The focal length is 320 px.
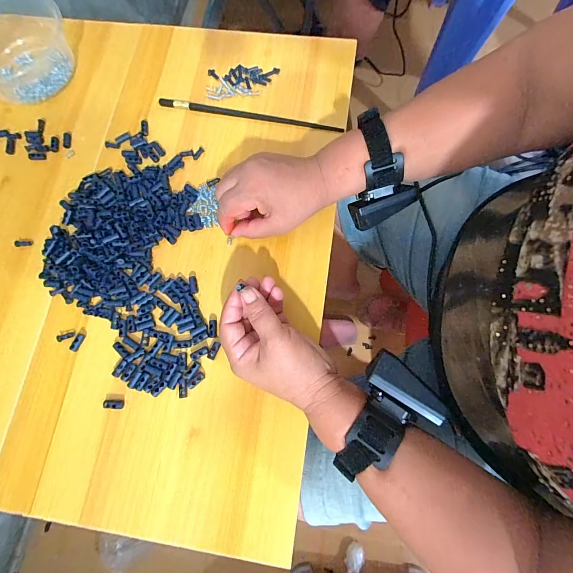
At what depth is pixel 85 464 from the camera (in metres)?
0.30

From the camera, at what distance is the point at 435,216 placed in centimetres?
40.7

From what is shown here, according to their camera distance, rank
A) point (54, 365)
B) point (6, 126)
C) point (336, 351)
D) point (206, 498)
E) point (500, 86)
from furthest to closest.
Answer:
1. point (336, 351)
2. point (6, 126)
3. point (54, 365)
4. point (206, 498)
5. point (500, 86)

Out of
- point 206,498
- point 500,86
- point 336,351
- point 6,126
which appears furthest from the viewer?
point 336,351

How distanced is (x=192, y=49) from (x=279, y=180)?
10.55 inches

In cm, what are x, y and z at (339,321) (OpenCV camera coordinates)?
(13.2, 8.7, 79.6)

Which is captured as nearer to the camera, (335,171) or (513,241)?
(513,241)

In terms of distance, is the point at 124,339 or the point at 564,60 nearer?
the point at 564,60

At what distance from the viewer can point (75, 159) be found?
0.38 meters

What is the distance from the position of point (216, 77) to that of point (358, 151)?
23.6 cm

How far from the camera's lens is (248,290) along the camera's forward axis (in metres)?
0.28

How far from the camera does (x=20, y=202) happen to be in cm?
36.8

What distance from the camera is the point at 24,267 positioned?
0.35 meters

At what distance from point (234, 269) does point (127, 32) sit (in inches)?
14.19

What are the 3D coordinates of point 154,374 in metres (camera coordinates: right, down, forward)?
(-0.129, 0.087, 0.313)

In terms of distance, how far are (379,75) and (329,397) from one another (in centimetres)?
99.9

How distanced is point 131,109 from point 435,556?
52.3cm

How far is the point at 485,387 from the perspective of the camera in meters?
0.25

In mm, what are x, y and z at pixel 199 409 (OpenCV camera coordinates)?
(-84, 119, 310)

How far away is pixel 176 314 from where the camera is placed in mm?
329

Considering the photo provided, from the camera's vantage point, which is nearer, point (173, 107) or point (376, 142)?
point (376, 142)

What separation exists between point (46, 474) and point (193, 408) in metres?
0.15

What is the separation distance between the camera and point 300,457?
292 mm
